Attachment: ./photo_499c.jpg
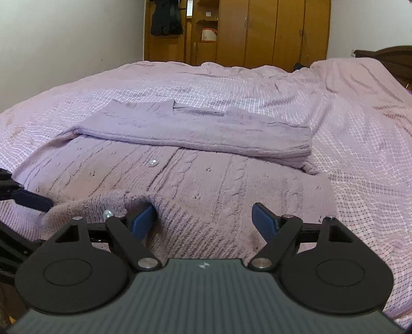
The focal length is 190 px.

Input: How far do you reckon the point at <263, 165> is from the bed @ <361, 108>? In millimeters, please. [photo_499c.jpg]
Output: around 601 mm
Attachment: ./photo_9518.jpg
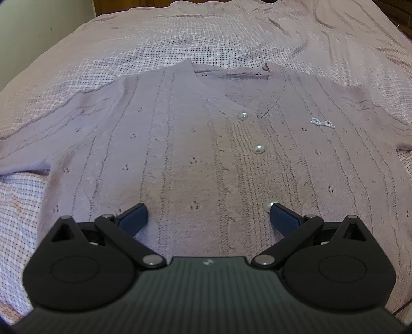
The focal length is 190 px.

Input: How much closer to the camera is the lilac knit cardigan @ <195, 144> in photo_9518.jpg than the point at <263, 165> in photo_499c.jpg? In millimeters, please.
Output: 65 mm
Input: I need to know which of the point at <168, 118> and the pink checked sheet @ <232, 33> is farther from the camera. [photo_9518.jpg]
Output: the pink checked sheet @ <232, 33>
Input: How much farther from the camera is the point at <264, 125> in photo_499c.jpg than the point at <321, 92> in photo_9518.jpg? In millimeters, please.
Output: 122 mm
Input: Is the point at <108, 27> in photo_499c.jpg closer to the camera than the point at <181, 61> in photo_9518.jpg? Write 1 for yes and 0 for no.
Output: 0
